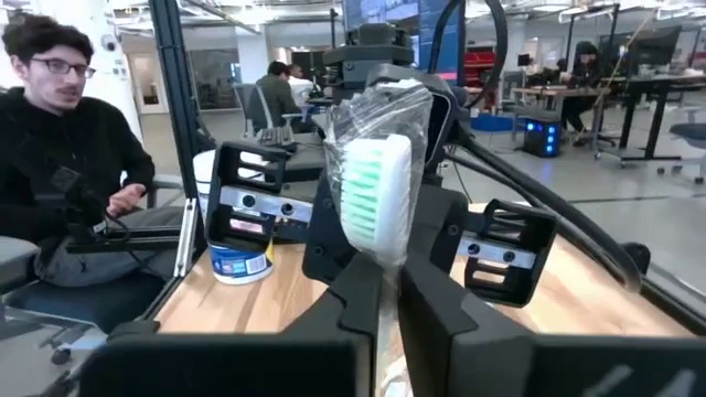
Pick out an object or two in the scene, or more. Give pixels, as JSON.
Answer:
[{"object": "person", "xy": [67, 161]}]

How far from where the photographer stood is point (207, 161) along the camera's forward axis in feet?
1.813

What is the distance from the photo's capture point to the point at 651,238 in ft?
9.010

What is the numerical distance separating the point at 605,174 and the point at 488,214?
5026 mm

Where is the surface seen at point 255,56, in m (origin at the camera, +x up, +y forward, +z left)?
(1.980, 4.933, 1.353)

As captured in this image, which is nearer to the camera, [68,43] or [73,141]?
[68,43]

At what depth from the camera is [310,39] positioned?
16.230ft

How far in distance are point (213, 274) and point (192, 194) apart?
0.162 meters

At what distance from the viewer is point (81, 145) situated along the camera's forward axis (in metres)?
1.159

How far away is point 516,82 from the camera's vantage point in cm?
529.6

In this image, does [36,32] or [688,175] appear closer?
[36,32]

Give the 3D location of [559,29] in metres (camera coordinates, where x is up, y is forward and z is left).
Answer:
(2.358, 4.899, -2.850)

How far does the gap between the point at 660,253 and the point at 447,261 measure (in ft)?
10.498

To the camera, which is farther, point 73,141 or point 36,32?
point 73,141

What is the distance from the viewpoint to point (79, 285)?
1.176 metres

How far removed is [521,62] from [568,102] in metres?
0.869

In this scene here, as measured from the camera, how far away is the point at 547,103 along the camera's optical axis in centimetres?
511.1

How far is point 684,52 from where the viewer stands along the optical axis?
434.7 centimetres
